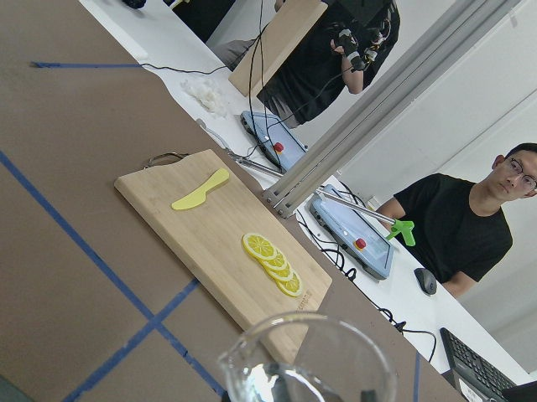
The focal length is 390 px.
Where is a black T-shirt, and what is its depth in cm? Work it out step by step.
Location: (456, 239)
Endpoints: (411, 186), (491, 267)
Size in pixels = sqrt((491 - 411)**2 + (267 - 186)**2) = 114 px
Actual size ~ 45.9 cm
Depth = focal length * actual size / size in pixels = 390 * 45.9 / 114 = 157.0 cm
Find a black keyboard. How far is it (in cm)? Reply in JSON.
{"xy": [472, 368], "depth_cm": 108.4}
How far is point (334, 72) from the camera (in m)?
1.597
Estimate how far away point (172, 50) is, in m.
1.216
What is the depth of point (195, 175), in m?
0.629
